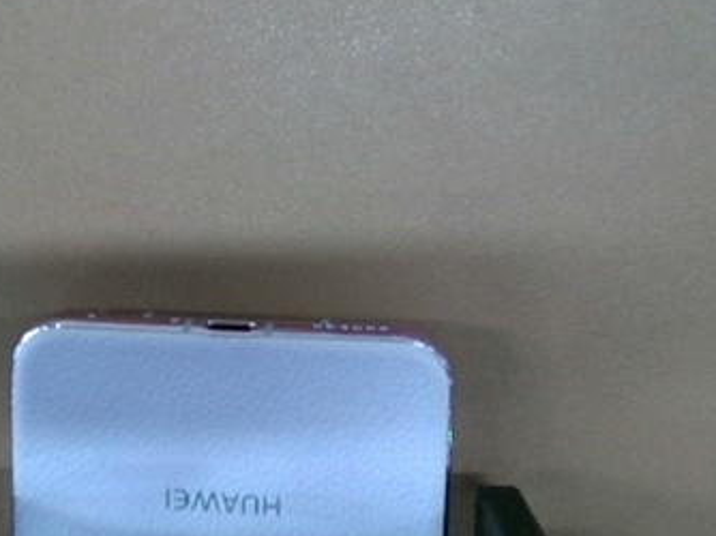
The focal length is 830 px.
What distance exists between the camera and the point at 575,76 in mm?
149

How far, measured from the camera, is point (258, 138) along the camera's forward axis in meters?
0.147

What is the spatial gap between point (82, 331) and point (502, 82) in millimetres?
84

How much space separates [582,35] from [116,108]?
8.4 centimetres

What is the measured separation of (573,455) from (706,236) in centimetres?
4.6

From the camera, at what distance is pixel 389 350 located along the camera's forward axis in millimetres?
137

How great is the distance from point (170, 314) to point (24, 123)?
0.142ft

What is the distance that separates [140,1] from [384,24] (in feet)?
0.143

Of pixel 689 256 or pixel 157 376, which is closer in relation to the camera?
pixel 157 376

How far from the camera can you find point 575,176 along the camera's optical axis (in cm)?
15.2

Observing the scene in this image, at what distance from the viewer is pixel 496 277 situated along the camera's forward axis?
0.504 feet

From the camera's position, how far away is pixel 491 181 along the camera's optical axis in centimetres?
15.1

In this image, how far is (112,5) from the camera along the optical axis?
0.462ft

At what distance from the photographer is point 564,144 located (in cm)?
15.1

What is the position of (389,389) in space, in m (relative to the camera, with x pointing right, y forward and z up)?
(0.005, 0.137, -0.019)

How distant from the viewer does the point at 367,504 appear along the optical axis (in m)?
0.139

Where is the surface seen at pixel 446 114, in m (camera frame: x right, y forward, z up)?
(0.016, 0.148, 0.028)

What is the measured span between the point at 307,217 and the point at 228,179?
1.6 cm

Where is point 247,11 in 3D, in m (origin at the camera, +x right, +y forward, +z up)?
(-0.020, 0.143, 0.045)
